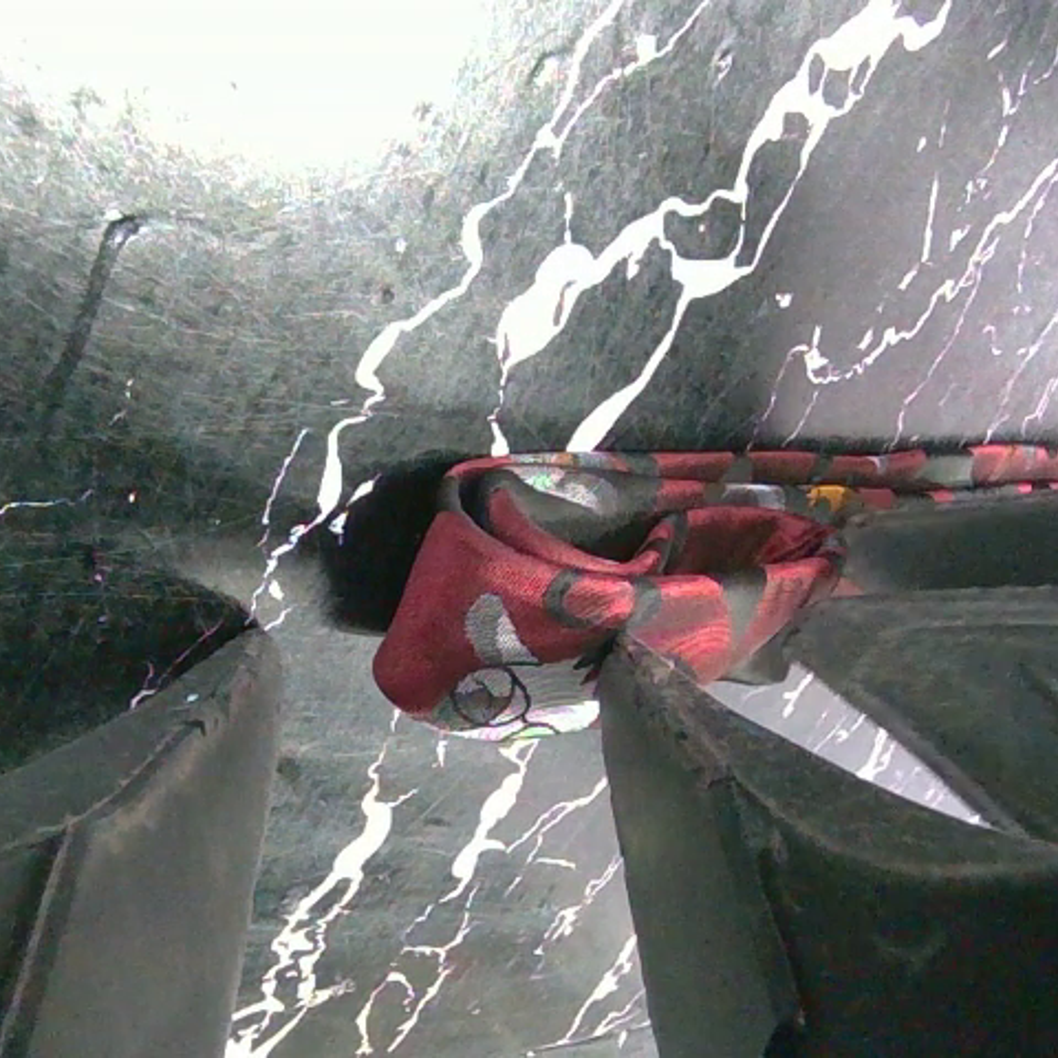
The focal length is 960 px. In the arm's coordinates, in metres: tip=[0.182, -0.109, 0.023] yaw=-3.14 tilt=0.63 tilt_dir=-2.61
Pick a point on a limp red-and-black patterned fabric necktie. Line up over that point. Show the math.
Limp red-and-black patterned fabric necktie: pixel (510, 589)
Where the gripper would land: (434, 651)
Error right in the picture ≈ 0.005 m
Error up in the picture ≈ 0.017 m
Picture right, in the arm's axes = (cos(yaw), sin(yaw)) = (cos(-3.14), sin(-3.14)) = (-1.000, -0.002)
Picture up, in the arm's axes = (-sin(yaw), cos(yaw)) = (0.002, -1.000)
Move = error right × picture right + error up × picture up = 0.005 × (-1.000, -0.002) + 0.017 × (0.002, -1.000) = (-0.005, -0.017) m
New position = tip + move = (0.182, -0.109) + (-0.005, -0.017) = (0.177, -0.126) m
Length of the move = √((-0.005)² + (-0.017)²) = 0.018 m
Already lined up (within 0.02 m)? 0.018 < 0.02, so yes
